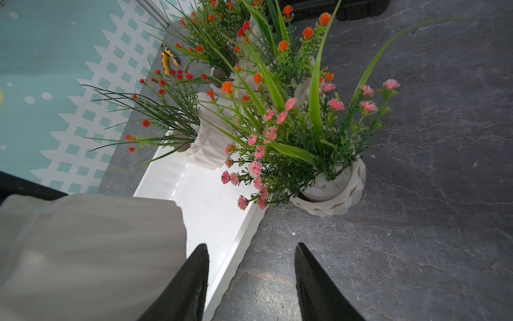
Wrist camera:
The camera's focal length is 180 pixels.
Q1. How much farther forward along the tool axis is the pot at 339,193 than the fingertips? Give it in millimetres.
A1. 81 millimetres

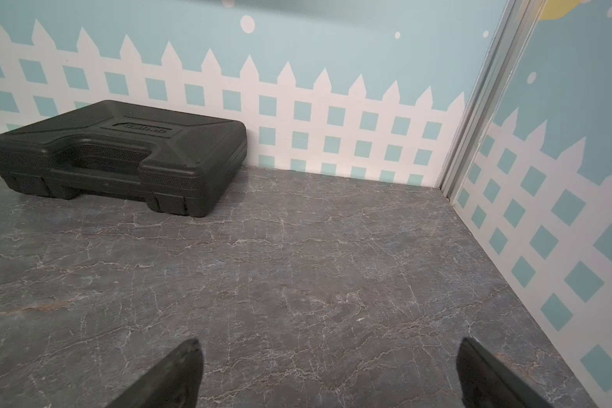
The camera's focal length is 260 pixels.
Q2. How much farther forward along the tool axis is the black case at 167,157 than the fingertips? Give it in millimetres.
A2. 234 millimetres

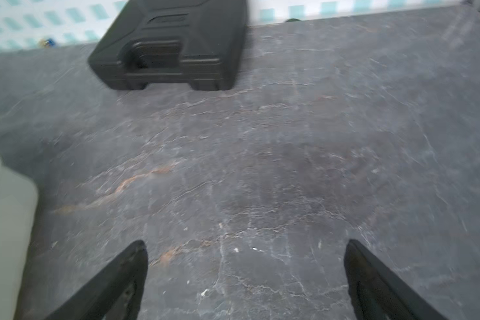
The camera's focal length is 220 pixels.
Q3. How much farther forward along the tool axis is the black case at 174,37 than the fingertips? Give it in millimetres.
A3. 291 millimetres

